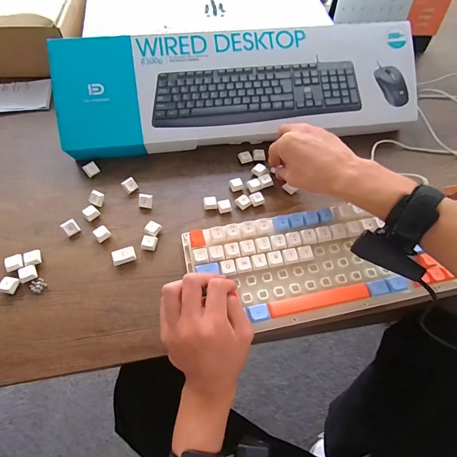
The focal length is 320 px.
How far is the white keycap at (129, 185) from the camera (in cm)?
44.3
